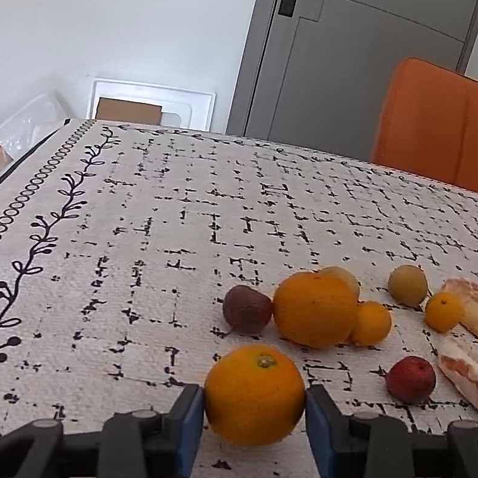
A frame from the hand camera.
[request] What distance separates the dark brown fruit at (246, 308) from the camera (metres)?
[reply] about 0.221m
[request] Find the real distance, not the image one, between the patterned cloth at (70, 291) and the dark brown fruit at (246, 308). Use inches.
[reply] about 3.6in
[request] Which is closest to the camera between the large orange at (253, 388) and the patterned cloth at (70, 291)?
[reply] the large orange
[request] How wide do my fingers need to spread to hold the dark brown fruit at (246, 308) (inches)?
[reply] about 1.0in
